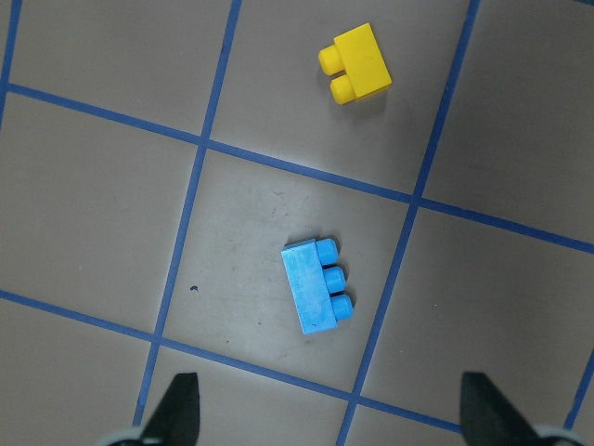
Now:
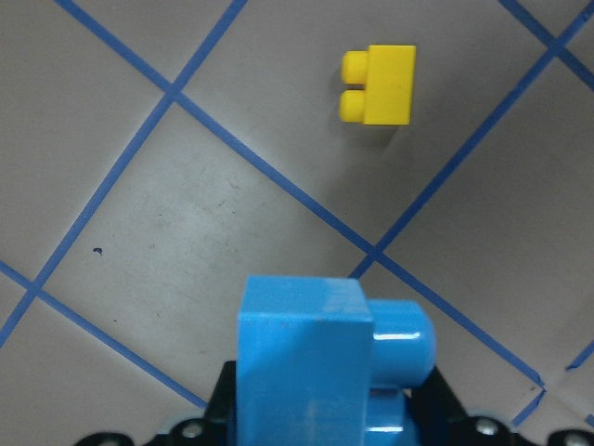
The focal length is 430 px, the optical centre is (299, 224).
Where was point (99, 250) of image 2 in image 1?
[195, 287]
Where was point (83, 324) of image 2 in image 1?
[204, 355]
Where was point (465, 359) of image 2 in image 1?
[536, 260]
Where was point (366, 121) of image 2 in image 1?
[358, 95]
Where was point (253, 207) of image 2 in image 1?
[300, 204]
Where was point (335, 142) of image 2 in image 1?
[342, 124]
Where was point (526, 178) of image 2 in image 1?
[514, 83]
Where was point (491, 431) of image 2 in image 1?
on the gripper
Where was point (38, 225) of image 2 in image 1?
[143, 286]
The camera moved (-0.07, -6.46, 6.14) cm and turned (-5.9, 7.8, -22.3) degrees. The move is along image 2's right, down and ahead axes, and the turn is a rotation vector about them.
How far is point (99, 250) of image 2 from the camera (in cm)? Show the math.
In image 1: (195, 287)
Lens distortion: small
Corrected for the turn = (195, 287) rotated by (5.9, -7.8, 22.3) degrees = (124, 188)
Disparity in y = 188 - 250 = -62 px
Pixels from centre = 188 - 224 = -36 px
Depth = (focal length × move down - pixels from centre × move ahead) / disparity = (430 × (-6.46) - (-36) × 6.14) / (-62) = (-2777.8 - (-221.04)) / (-62) = -2556.76 / (-62) = 41.2 cm
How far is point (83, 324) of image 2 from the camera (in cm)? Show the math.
In image 1: (204, 355)
Lens distortion: small
Corrected for the turn = (204, 355) rotated by (5.9, -7.8, 22.3) degrees = (108, 256)
Disparity in y = 256 - 324 = -68 px
Pixels from centre = 256 - 224 = 32 px
Depth = (focal length × move down - pixels from centre × move ahead) / disparity = (430 × (-6.46) - 32 × 6.14) / (-68) = (-2777.8 - 196.48) / (-68) = -2974.28 / (-68) = 43.7 cm
